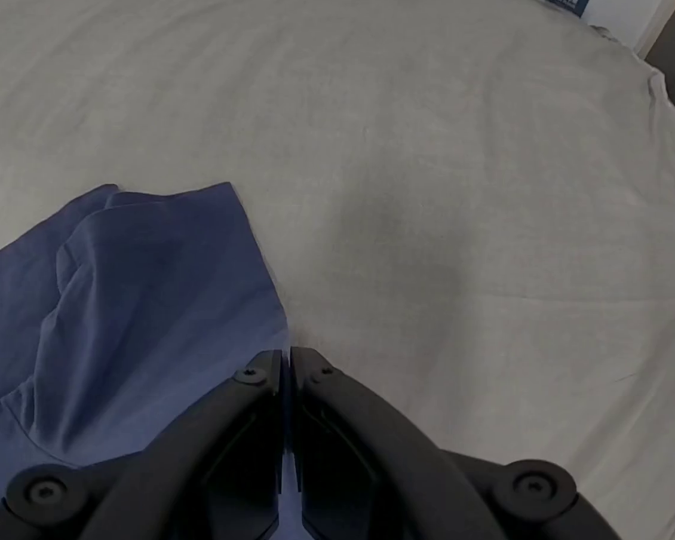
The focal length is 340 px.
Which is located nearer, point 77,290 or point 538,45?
point 77,290

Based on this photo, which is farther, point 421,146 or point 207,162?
point 421,146

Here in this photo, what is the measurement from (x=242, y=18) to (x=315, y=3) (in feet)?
0.34

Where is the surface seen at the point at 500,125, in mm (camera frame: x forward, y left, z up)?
(297, -168, 137)

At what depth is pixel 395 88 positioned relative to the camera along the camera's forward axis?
0.30 m

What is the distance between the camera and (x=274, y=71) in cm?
28.3

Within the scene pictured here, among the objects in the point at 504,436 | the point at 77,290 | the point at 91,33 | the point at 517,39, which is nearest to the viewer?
the point at 77,290

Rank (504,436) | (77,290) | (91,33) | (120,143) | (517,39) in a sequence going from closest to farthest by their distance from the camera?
(77,290)
(504,436)
(120,143)
(91,33)
(517,39)

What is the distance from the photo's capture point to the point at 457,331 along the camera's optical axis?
8.82 inches

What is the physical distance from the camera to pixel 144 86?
0.842 feet

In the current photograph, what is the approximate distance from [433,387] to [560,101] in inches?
14.58

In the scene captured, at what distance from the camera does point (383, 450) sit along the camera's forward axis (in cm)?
6.5

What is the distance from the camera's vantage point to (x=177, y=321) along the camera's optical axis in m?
0.19

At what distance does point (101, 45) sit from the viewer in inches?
10.66

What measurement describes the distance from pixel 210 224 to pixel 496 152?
10.08 inches

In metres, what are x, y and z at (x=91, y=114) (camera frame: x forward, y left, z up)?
(0.237, 0.232, 0.139)

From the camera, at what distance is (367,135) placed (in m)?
0.27

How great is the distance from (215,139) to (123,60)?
6.99 inches

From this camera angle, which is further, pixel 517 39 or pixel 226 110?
pixel 517 39

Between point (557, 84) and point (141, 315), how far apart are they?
1.706 ft

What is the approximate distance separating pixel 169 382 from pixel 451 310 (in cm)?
18.5

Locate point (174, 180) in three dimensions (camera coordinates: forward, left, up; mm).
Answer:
(230, 123, 65)

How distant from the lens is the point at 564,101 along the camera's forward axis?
0.33 metres
